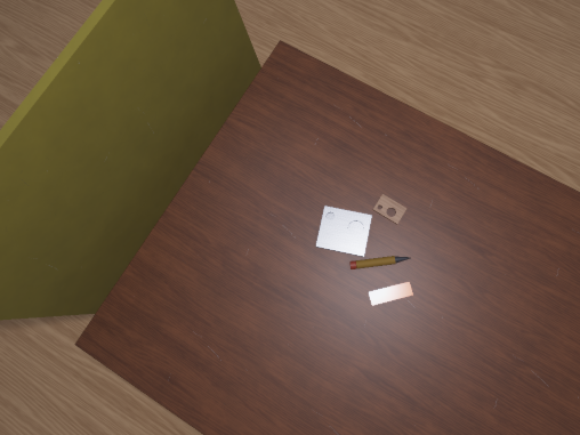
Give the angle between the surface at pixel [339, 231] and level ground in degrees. 0 degrees
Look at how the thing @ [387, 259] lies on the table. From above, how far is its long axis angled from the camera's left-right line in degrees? 6 degrees
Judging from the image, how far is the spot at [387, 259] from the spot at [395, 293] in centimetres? 7.5 centimetres
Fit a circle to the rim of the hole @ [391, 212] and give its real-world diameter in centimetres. 2.1 centimetres
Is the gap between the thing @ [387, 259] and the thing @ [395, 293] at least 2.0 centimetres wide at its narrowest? yes
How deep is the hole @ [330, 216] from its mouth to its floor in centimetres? 1.1 centimetres
